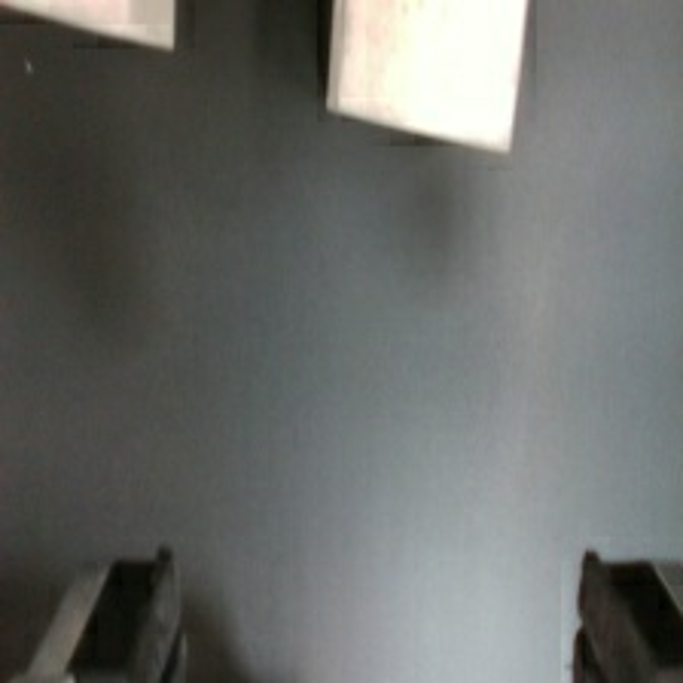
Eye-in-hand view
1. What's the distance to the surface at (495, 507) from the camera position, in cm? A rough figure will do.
Maybe 13 cm.
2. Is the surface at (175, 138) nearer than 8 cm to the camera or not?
no
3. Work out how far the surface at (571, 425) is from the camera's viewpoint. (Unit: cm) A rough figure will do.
The camera is 13 cm from the surface at (571, 425).
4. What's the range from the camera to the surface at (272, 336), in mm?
It's roughly 117 mm from the lens.
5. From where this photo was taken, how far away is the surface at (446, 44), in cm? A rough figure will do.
Its depth is about 8 cm.
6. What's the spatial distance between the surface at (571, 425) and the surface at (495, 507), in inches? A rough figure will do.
Just about 1 in.
